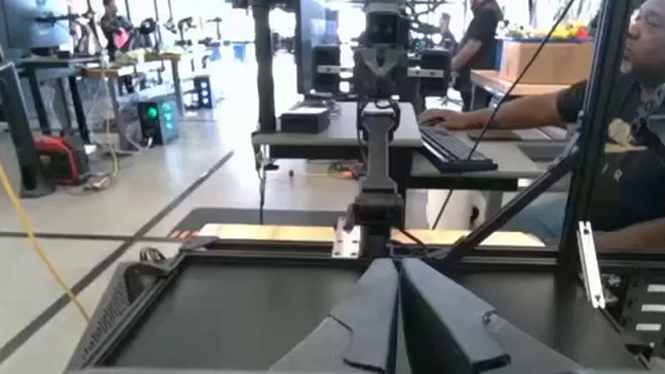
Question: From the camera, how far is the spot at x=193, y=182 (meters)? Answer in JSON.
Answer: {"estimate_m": 3.89}

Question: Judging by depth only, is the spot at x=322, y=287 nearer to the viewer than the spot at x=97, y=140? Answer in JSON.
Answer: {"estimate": true}

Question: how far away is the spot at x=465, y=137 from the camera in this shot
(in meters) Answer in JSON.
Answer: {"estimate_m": 1.46}

